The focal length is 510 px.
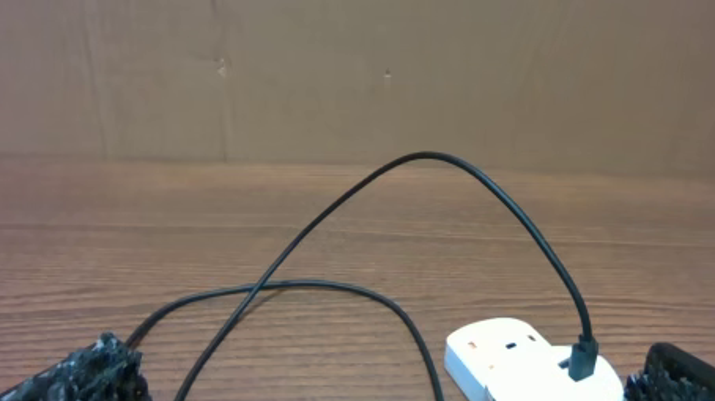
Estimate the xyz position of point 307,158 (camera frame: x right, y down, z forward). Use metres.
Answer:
(-0.060, -0.053, 0.637)

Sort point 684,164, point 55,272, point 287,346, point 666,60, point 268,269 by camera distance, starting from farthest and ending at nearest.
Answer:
point 684,164 > point 666,60 > point 55,272 > point 268,269 > point 287,346

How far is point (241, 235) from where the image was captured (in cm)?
48.9

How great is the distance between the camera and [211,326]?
0.379 m

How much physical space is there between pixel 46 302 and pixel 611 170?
0.611 m

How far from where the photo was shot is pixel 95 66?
0.601 m

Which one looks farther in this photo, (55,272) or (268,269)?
(55,272)

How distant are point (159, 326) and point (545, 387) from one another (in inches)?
10.48

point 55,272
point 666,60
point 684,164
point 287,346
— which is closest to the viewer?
point 287,346

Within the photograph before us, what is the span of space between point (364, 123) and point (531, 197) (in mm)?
214

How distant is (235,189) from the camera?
1.880 ft

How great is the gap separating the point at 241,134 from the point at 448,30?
27.4 centimetres

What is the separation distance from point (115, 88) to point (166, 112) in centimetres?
6.1

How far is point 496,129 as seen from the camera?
61.0cm

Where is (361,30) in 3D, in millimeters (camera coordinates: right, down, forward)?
(5, -191, 567)

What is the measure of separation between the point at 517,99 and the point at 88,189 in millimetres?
491

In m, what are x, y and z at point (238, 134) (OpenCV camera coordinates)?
(-0.142, -0.081, 0.628)

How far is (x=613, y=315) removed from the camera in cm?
38.8

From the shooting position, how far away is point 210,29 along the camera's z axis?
576mm

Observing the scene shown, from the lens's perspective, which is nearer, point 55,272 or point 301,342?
point 301,342

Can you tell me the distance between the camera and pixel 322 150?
0.631 metres

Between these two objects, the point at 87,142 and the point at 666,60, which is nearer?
the point at 666,60

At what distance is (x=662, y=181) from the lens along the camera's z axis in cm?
61.0
